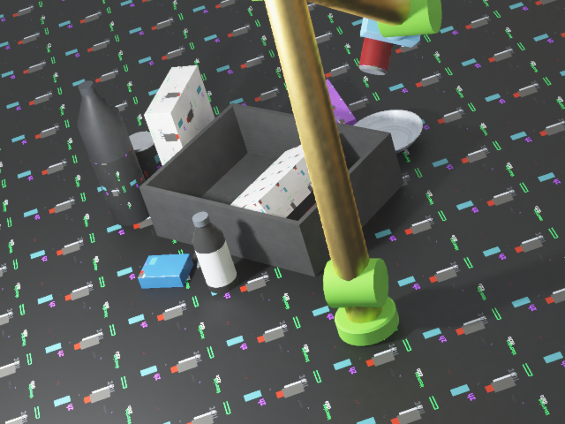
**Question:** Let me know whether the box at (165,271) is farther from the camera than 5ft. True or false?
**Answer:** True

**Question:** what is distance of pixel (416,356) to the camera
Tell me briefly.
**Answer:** 10ft or so.

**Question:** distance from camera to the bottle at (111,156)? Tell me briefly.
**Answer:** Close to 11ft.

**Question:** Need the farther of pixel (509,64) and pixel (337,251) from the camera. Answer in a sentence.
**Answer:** Pixel (509,64) is further away.

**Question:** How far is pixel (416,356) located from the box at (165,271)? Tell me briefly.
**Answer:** Looks like 2ft.

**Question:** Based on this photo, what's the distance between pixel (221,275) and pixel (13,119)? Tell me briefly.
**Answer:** Just about 3ft.

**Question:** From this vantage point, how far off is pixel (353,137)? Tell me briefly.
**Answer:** Estimated at 11ft.

